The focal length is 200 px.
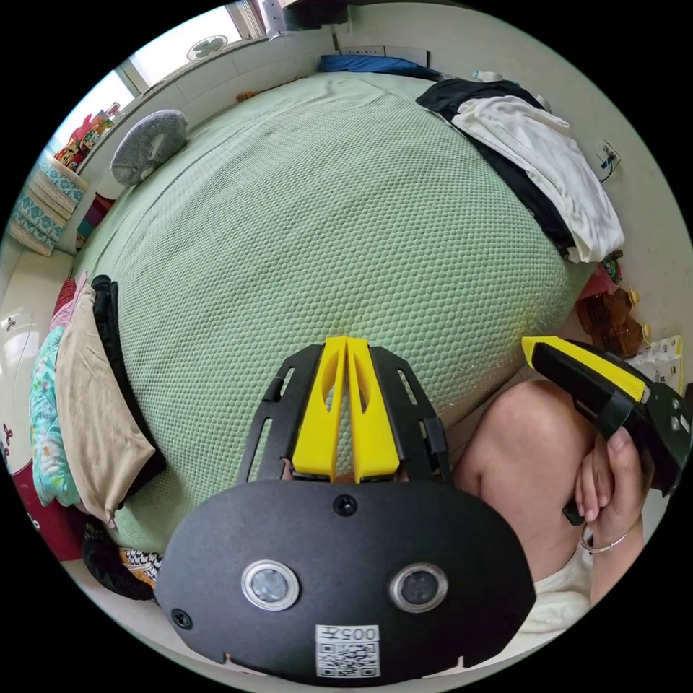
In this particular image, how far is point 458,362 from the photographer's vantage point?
168 millimetres
